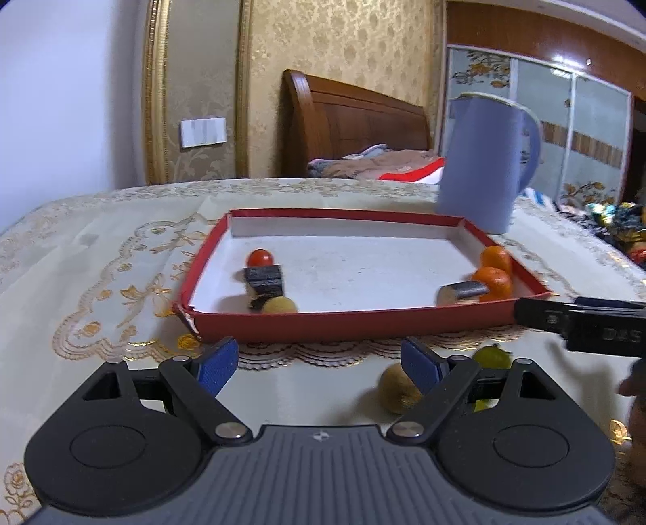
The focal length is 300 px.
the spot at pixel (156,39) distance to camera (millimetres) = 580
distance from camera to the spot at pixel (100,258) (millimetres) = 299
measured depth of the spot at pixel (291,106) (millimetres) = 1198
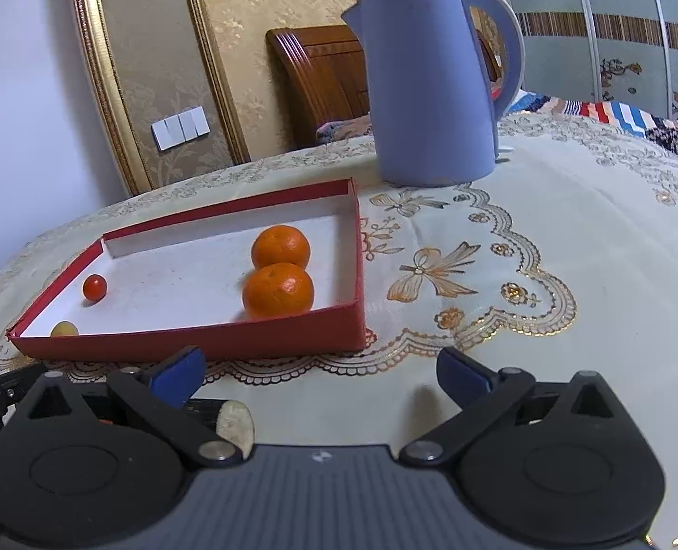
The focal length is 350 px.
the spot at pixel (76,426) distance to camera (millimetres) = 52
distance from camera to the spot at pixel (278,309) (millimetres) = 201
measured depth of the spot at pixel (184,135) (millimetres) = 933
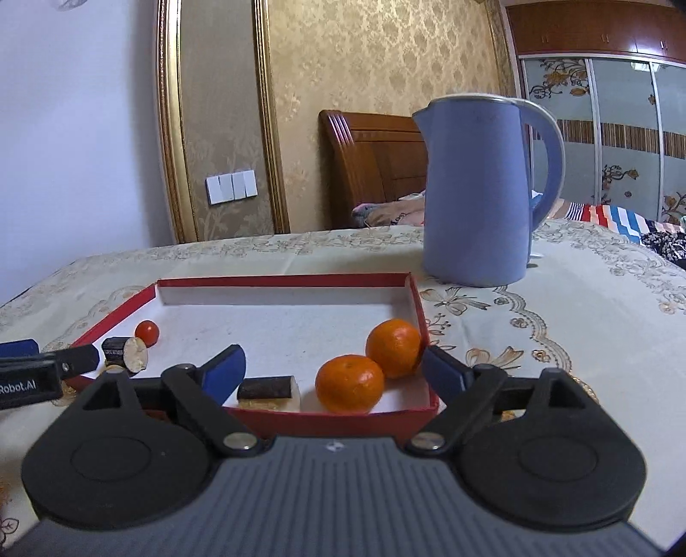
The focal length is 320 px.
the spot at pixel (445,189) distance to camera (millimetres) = 361
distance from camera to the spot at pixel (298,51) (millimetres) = 1064
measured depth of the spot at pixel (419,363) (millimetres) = 219
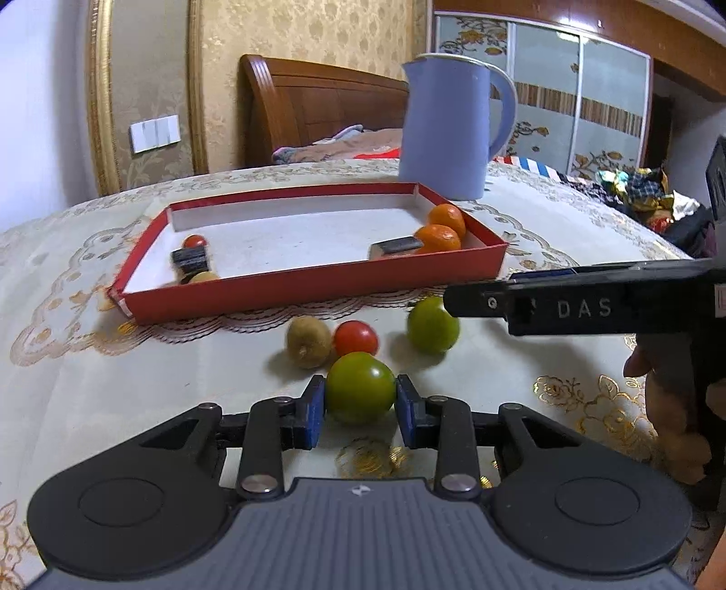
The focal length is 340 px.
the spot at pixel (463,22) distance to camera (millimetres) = 2556
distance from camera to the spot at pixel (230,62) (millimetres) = 956
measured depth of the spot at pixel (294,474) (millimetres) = 136
